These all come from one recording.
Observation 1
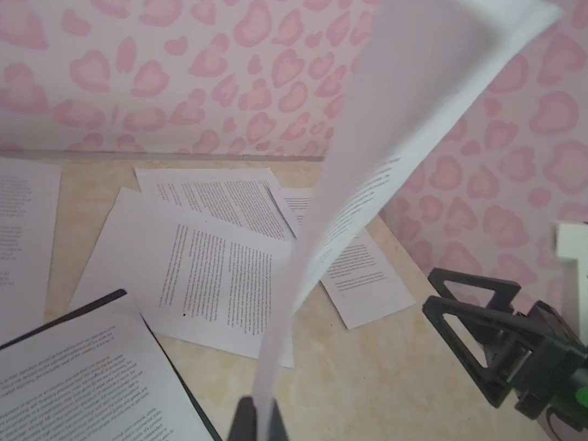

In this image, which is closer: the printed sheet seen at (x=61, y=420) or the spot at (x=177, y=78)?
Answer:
The printed sheet seen at (x=61, y=420) sits closer.
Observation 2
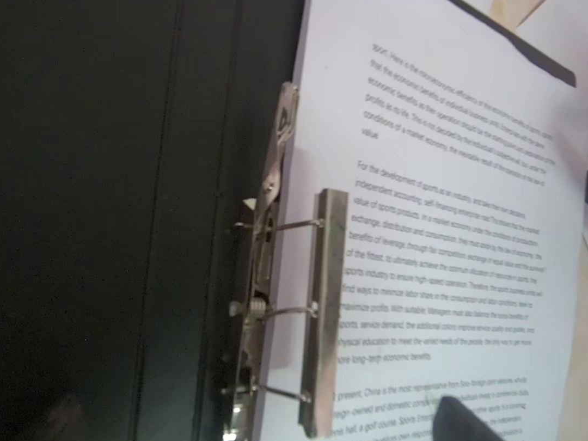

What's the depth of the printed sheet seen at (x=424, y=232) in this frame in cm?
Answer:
I'd estimate 16.8 cm.
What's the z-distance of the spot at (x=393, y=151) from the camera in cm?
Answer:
About 15.5 cm.
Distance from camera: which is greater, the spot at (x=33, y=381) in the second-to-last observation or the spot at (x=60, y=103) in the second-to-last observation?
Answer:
It would be the spot at (x=60, y=103) in the second-to-last observation.
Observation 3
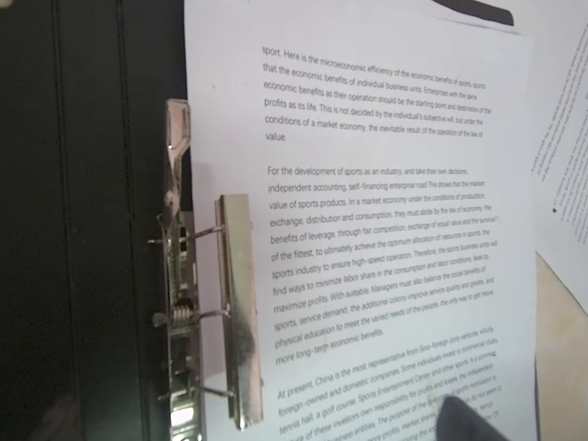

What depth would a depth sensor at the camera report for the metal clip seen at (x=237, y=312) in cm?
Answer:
The depth is 11.5 cm.
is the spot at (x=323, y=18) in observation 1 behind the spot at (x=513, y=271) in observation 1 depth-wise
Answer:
Nope
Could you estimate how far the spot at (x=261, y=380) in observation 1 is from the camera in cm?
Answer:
Maybe 9.7 cm.
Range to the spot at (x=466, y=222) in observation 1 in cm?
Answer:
82.4 cm or so.
